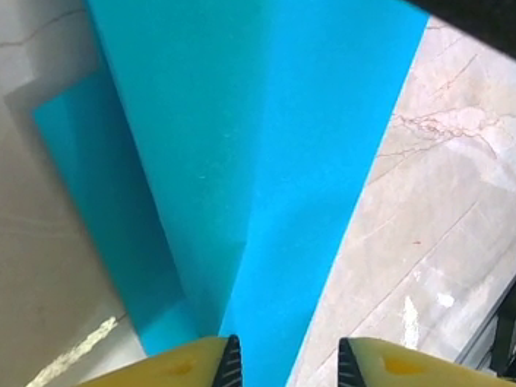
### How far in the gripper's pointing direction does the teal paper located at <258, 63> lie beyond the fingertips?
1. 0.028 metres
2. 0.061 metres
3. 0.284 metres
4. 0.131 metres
1

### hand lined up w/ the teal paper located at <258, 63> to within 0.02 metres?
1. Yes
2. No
2

